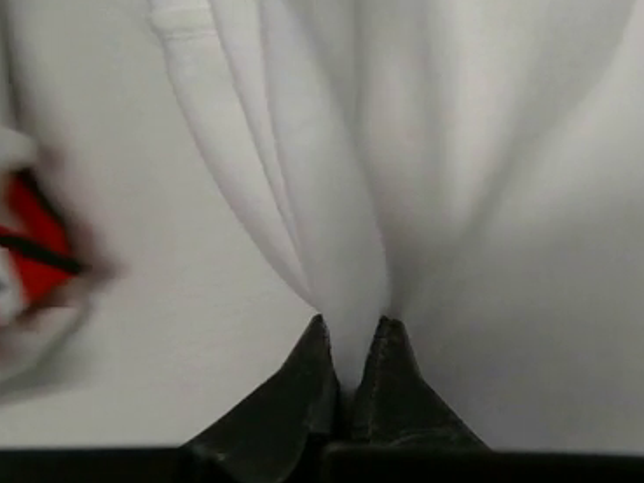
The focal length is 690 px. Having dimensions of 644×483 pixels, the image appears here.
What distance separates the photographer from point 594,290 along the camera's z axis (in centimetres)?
18.8

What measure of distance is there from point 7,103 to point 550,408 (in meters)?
0.20

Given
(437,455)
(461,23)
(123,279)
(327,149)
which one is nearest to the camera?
(437,455)

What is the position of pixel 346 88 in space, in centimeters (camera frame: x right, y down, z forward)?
(0.7, -3.9, 17.7)

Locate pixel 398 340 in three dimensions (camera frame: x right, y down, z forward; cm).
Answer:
(1.4, 1.8, 12.5)

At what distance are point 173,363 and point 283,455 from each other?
0.542ft

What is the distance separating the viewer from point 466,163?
0.618 feet

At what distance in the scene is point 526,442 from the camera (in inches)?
7.53

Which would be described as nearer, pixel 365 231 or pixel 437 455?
pixel 437 455

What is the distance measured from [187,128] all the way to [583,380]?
0.481 feet

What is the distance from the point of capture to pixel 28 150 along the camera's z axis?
0.23 meters

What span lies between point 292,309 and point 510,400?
0.241ft

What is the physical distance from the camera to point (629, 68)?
0.611 feet

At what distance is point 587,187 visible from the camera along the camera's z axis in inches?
7.40

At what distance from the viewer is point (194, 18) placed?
0.706ft

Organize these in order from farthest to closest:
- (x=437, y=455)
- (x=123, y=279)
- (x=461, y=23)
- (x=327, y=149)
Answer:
(x=123, y=279)
(x=461, y=23)
(x=327, y=149)
(x=437, y=455)

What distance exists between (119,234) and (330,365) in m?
0.15

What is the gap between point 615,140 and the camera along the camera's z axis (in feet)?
0.61

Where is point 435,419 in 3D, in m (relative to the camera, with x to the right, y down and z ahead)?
(0.015, 0.023, 0.088)

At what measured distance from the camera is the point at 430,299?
0.19 m

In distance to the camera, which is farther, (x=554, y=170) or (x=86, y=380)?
(x=86, y=380)

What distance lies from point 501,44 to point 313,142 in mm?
67
